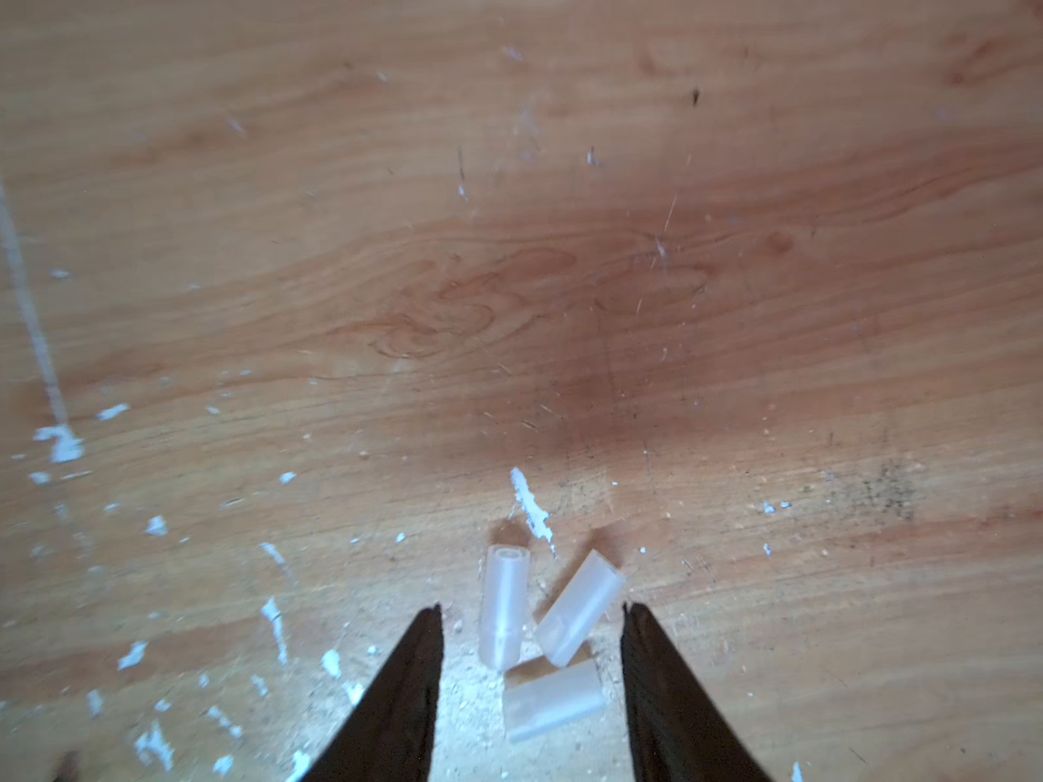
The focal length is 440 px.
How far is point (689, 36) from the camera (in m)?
0.174
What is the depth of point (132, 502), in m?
0.164
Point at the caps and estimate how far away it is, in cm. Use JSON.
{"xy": [505, 601], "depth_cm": 15.7}
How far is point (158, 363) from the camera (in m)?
0.166
